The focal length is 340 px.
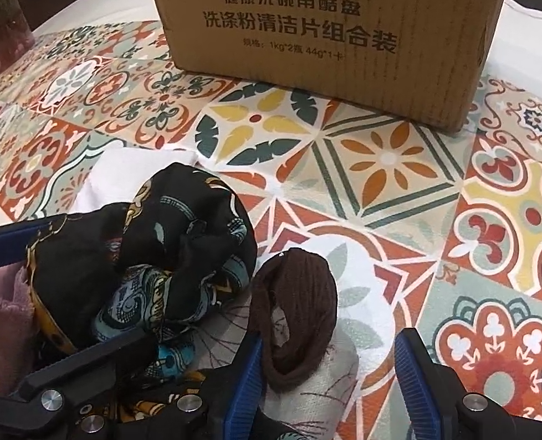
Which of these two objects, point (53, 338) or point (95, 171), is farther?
point (95, 171)

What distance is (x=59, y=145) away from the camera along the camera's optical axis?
9.99 inches

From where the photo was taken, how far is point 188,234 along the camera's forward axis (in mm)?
123

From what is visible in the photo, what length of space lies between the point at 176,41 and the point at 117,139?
8.9 centimetres

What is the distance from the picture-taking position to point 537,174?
163 mm

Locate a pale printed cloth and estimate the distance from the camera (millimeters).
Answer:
[325,382], 103 millimeters

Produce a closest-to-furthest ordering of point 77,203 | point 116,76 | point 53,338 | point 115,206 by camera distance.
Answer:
1. point 53,338
2. point 115,206
3. point 77,203
4. point 116,76

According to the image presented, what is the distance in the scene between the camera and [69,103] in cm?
29.8

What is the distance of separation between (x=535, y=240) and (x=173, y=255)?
175 mm

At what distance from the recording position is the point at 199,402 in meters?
0.077

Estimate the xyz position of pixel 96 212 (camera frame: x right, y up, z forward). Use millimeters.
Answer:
(-79, 5, 139)

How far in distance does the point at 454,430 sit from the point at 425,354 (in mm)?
34

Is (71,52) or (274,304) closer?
(274,304)

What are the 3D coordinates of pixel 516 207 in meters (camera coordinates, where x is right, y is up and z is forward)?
(0.134, 0.009, 0.153)

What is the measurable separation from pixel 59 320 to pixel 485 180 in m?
0.222

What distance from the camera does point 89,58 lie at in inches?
13.87

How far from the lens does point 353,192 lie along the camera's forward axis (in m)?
0.174

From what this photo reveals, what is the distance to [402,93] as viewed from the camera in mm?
182
